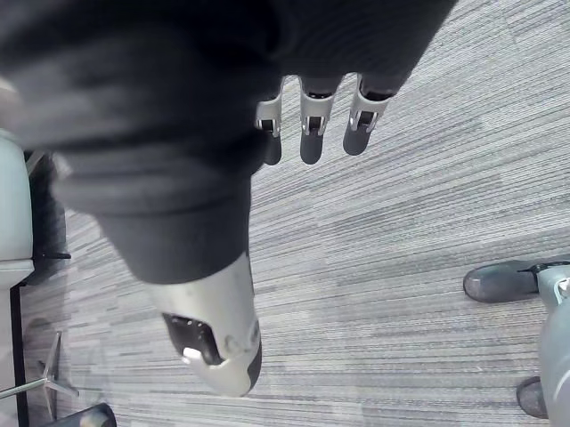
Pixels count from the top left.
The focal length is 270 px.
Query: Camera-to-spot at pixel 534,353 range (centimeters)?
Result: 44.1 centimeters.
Query: How long would a straight line from the spot at pixel 517,214 to the spot at pixel 69,191 be (centimeters)?
Result: 62.4 centimeters.
Query: Judge whether the spot at pixel 215,353 lies more than 3.5 centimeters away from the camera.
Result: Yes.
Query: In this picture, how far from the camera is the spot at pixel 120,330 (centimeters)?
Result: 101.9 centimeters.
Query: How much is the distance from the spot at pixel 510,285 to the spot at pixel 215,353 (centimeters)?
Result: 56.3 centimeters.
Query: Please tell me the depth of the spot at pixel 510,285 as seen from the camera. Answer in centimeters.
Result: 44.9 centimeters.
